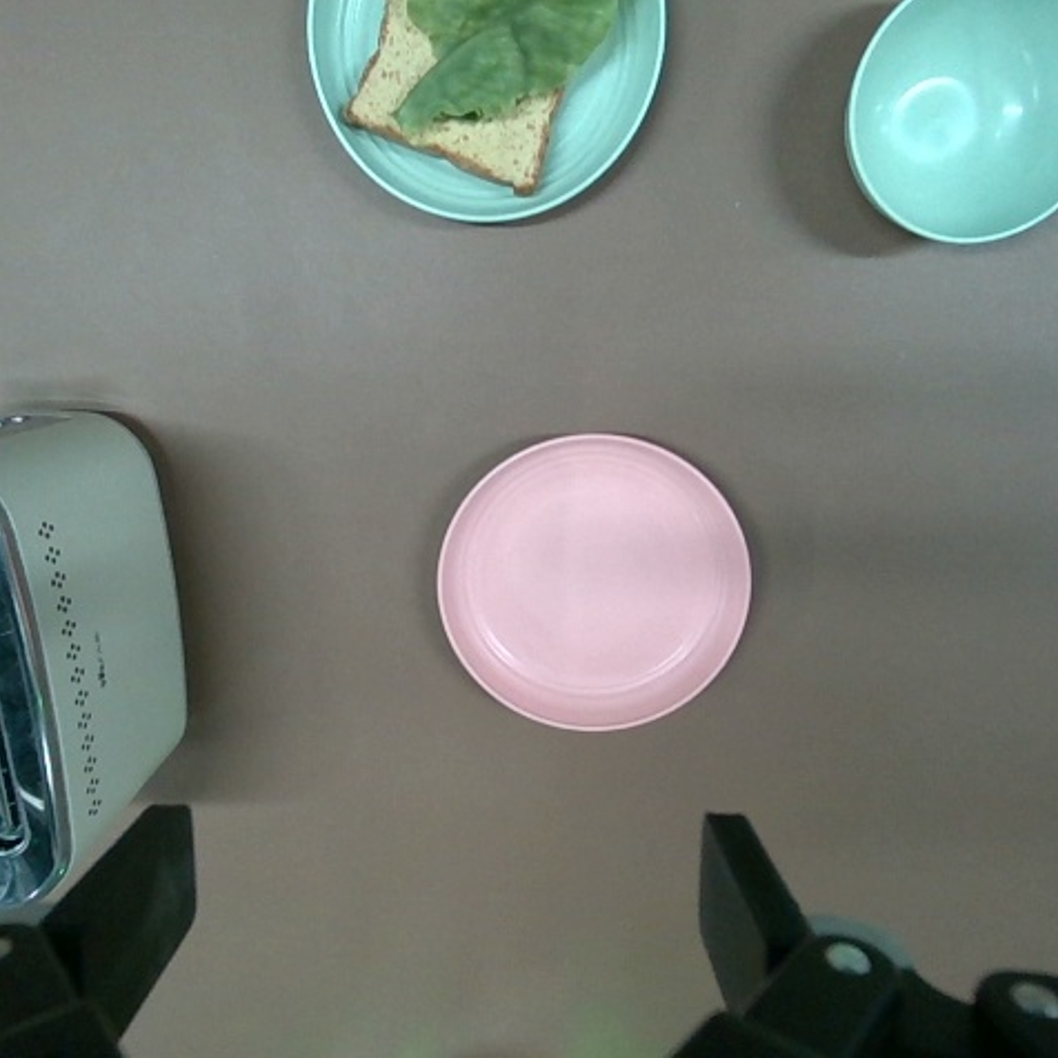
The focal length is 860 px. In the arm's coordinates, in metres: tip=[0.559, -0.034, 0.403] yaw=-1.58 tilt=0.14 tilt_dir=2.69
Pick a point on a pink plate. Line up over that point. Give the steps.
Pink plate: pixel (596, 570)
Spot straight below the gripper: (524, 495)
Gap right in the picture ≈ 0.046 m
Gap up in the picture ≈ -0.050 m
Picture right, in the arm's axes = (cos(yaw), sin(yaw)) = (cos(-1.58), sin(-1.58)) = (-0.009, -1.000)
Picture up, in the arm's axes = (-sin(yaw), cos(yaw)) = (1.000, -0.009)
Move = gap right · picture right + gap up · picture up = 0.046 · (-0.009, -1.000) + (-0.050) · (1.000, -0.009) = (-0.050, -0.046) m
Target = tip + move = (0.559, -0.034) + (-0.050, -0.046) = (0.509, -0.080) m
Distance to move = √((-0.050)² + (-0.046)²) = 0.068 m
Lined up to begin with (within 0.02 m)? 0.068 ≥ 0.02, so no
